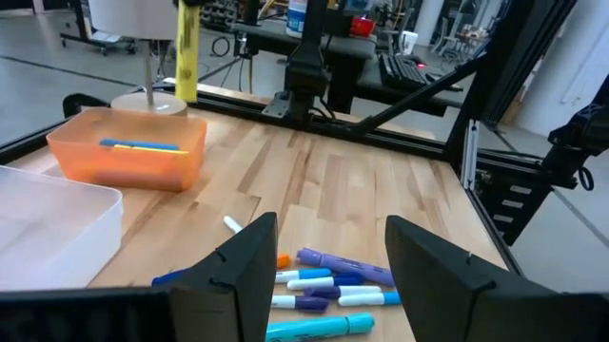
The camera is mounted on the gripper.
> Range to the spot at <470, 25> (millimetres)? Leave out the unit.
4040
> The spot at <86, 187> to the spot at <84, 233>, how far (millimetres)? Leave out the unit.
71
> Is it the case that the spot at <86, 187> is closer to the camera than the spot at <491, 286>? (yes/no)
No
